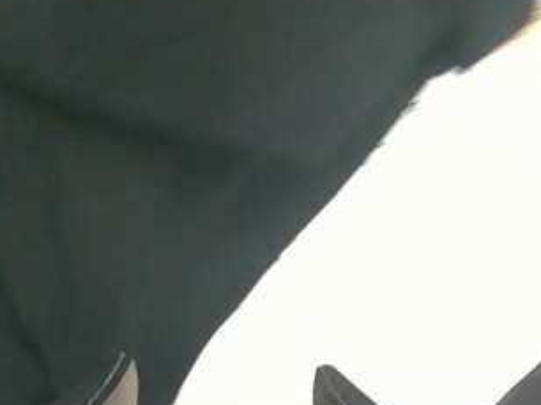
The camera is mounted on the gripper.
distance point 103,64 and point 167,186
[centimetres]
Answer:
I get 4.1 centimetres.
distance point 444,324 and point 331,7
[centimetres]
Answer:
I get 13.4 centimetres.
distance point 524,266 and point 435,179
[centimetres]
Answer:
I get 6.4 centimetres.
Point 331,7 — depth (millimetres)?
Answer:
The camera is 235 millimetres from point 331,7.
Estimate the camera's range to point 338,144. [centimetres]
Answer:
I'd estimate 24.5 centimetres.
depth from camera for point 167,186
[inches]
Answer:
8.7 inches, roughly.
